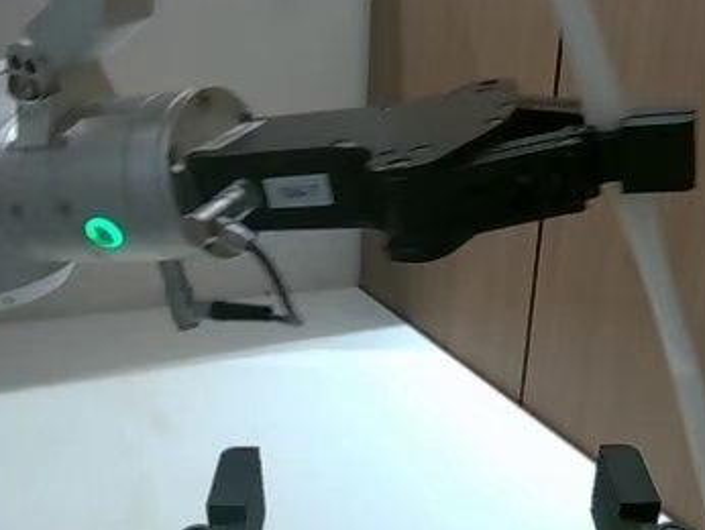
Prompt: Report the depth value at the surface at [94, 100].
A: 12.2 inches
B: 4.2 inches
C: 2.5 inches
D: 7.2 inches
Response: A

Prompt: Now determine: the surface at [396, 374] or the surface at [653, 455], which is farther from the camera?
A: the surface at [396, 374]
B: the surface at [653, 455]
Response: A

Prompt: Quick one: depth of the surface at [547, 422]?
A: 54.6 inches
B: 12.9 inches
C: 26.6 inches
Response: C

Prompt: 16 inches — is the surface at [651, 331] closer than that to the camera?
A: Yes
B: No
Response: B

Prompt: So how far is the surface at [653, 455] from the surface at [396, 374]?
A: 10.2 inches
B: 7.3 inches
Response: A

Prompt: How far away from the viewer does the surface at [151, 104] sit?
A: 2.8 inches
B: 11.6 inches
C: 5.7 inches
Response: B

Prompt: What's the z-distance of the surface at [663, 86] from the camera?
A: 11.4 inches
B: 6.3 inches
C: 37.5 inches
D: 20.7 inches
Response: D

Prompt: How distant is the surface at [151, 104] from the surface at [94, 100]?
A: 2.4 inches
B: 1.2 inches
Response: B

